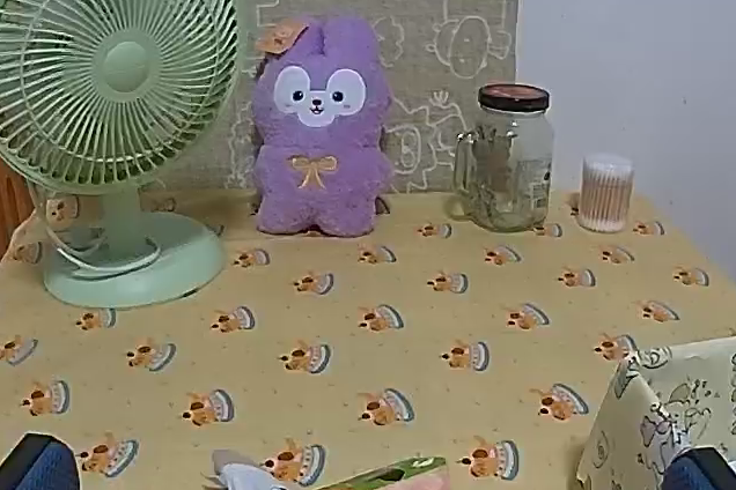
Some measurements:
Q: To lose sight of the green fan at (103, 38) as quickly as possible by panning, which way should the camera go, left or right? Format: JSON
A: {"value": "right"}
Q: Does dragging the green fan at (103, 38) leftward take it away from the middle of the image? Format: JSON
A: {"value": "yes"}
